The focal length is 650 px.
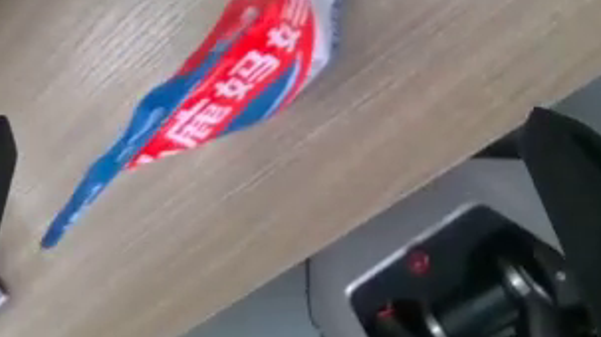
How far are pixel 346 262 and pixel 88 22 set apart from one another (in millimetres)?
698

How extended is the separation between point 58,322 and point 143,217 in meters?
0.14

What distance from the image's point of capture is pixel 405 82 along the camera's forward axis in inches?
15.27

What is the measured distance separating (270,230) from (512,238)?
62.3 cm

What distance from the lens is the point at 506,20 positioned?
0.36 metres

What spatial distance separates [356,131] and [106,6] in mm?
186

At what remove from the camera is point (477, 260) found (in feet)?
3.25

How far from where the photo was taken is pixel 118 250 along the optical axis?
19.13 inches

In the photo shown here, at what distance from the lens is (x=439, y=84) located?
38.3 centimetres

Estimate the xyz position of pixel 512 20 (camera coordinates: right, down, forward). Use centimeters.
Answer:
(11.2, -8.0, 36.3)

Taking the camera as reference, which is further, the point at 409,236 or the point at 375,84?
the point at 409,236

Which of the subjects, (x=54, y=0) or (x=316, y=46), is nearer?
(x=316, y=46)

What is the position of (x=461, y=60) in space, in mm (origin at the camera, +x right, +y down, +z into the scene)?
(88, -61, 376)

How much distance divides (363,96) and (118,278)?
244 mm

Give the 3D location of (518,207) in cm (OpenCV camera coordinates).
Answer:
(29.8, 5.3, 94.1)

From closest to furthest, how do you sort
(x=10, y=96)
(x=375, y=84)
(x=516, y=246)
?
(x=375, y=84), (x=10, y=96), (x=516, y=246)

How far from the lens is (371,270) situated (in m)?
1.03

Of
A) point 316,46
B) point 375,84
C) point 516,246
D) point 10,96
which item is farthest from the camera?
point 516,246

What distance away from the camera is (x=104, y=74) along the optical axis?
439 mm

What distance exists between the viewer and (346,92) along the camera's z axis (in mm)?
399

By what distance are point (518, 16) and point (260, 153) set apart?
0.17 metres

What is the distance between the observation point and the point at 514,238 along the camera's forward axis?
975 millimetres
